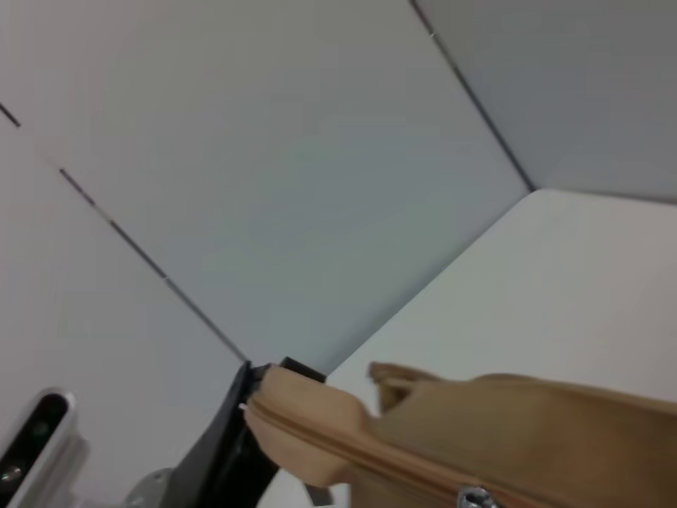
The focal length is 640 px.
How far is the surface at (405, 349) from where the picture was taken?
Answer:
About 27.6 inches.
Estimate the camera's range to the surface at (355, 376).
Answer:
About 28.5 inches.
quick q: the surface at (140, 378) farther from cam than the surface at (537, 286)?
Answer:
Yes.
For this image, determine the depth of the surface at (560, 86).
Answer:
About 24.9 inches.
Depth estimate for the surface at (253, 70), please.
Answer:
About 27.8 inches.
